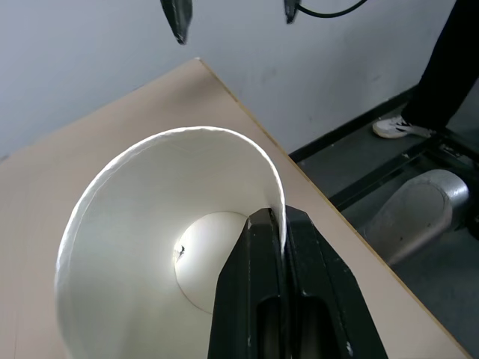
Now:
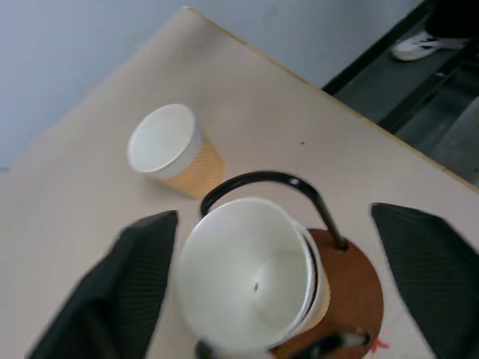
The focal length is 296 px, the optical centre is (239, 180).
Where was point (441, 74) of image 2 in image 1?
[407, 156]
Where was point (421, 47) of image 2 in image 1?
[396, 129]
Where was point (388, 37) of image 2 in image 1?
[372, 113]
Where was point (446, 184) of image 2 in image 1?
[356, 244]
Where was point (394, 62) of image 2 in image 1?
[373, 136]
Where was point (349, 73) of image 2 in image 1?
[332, 137]
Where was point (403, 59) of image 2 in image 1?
[380, 135]
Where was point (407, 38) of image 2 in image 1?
[386, 118]
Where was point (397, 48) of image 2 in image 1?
[377, 124]
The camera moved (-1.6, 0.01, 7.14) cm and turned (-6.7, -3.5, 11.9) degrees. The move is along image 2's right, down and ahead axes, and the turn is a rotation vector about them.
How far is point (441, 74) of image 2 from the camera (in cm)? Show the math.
In image 1: (407, 156)
Lens distortion: small
With the camera's turn undone = (407, 156) rotated by (6.7, 3.5, -11.9) degrees = (423, 81)
Shift in x = 423 - 441 = -18 px
Pixels from centre = 423 - 239 = 184 px
Depth = (focal length * move right - pixels from centre * move ahead) / shift = (296 * (-1.6) - 184 * 7.14) / (-18) = (-473.6 - 1313.76) / (-18) = -1787.36 / (-18) = 99.3 cm
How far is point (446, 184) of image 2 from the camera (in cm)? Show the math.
In image 1: (356, 244)
Lens distortion: small
With the camera's turn undone = (356, 244) rotated by (6.7, 3.5, -11.9) degrees = (383, 182)
Shift in x = 383 - 446 = -63 px
Pixels from centre = 383 - 239 = 144 px
Depth = (focal length * move right - pixels from centre * move ahead) / shift = (296 * (-1.6) - 144 * 7.14) / (-63) = (-473.6 - 1028.16) / (-63) = -1501.76 / (-63) = 23.8 cm
